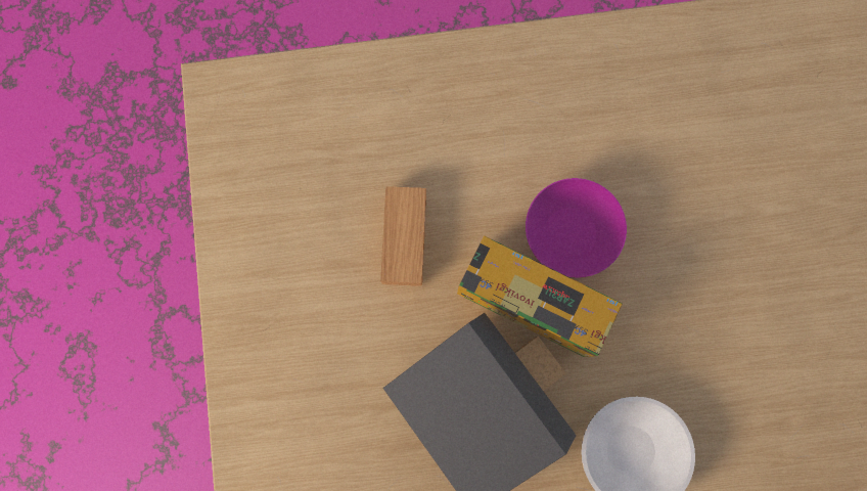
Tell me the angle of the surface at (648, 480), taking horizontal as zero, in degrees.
30°
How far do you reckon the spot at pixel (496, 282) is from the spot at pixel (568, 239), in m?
0.114 m
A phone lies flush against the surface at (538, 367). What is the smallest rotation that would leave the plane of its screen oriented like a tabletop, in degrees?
0°
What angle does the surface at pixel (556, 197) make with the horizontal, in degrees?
51°
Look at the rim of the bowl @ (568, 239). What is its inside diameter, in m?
0.094 m
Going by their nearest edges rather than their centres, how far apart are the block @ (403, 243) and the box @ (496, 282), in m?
0.035 m
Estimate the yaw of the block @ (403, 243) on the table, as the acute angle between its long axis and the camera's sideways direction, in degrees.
87°
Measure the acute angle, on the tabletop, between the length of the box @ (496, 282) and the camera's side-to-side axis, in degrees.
27°
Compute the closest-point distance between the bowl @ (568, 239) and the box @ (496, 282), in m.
0.004 m
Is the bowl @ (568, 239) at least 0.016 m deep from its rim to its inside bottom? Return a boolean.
true
